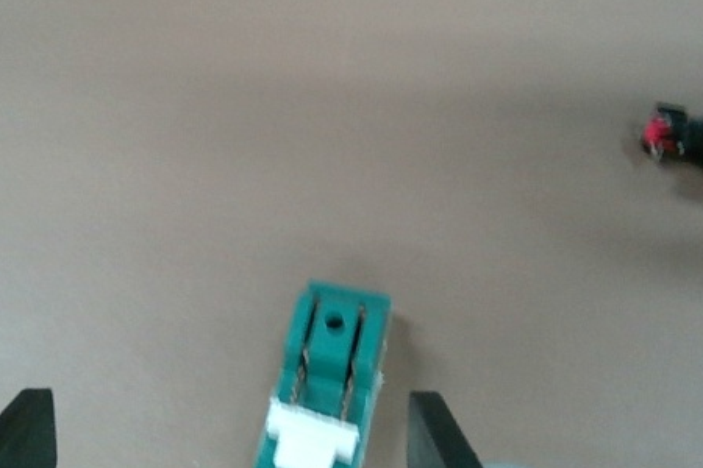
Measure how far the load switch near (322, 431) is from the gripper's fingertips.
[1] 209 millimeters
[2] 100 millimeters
2
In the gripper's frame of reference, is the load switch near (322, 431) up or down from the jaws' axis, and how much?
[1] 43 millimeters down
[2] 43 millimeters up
1
